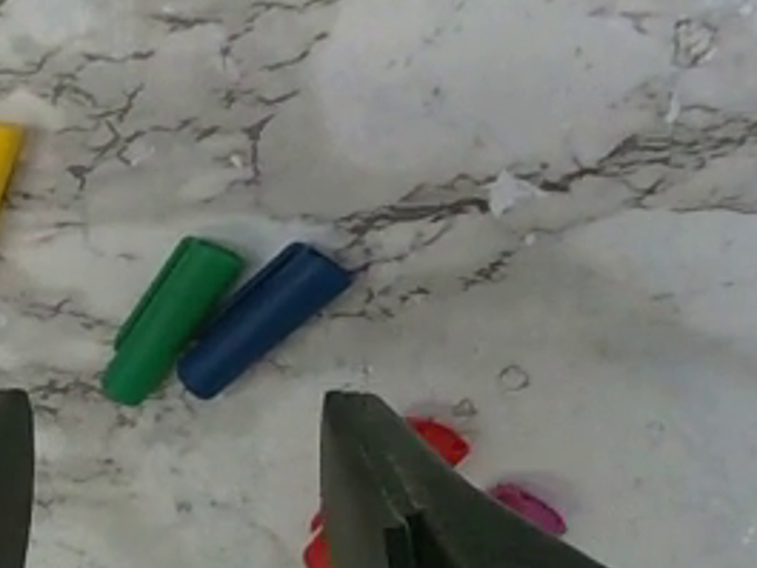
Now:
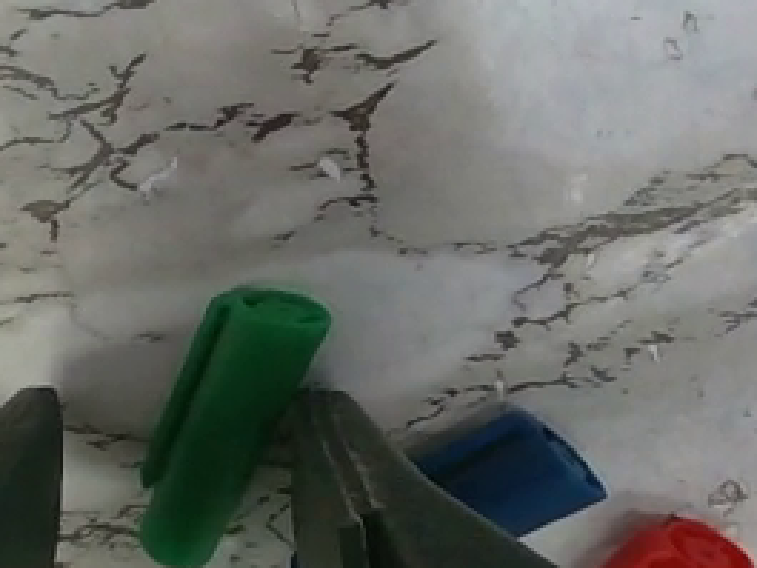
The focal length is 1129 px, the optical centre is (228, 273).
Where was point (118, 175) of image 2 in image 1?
[121, 154]
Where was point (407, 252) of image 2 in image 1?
[275, 218]
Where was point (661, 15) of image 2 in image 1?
[421, 88]
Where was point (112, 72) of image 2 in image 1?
[125, 94]
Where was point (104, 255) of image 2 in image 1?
[107, 202]
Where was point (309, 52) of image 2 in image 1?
[230, 92]
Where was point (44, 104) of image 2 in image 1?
[87, 108]
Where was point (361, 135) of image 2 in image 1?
[254, 143]
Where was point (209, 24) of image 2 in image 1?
[179, 71]
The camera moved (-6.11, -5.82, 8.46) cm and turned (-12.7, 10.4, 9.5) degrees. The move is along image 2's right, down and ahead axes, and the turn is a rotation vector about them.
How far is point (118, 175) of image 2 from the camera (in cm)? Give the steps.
Same point in image 1: (121, 154)
Lens distortion: small
With the camera's turn undone = (121, 154) rotated by (12.7, -10.4, -9.5) degrees = (-144, -79)
Shift in x = -144 - 118 = -262 px
Pixels from centre = -144 - 228 = -372 px
Depth = (focal length * move right - pixels from centre * move ahead) / shift = (1129 * (-6.11) - (-372) * 8.46) / (-262) = (-6898.19 - (-3147.12)) / (-262) = -3751.07 / (-262) = 14.3 cm
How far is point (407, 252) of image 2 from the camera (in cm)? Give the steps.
Same point in image 1: (275, 218)
Lens distortion: small
With the camera's turn undone = (275, 218) rotated by (12.7, -10.4, -9.5) degrees = (35, -31)
Shift in x = 35 - 407 = -372 px
Pixels from centre = 35 - 228 = -193 px
Depth = (focal length * move right - pixels from centre * move ahead) / shift = (1129 * (-6.11) - (-193) * 8.46) / (-372) = (-6898.19 - (-1632.78)) / (-372) = -5265.41 / (-372) = 14.2 cm
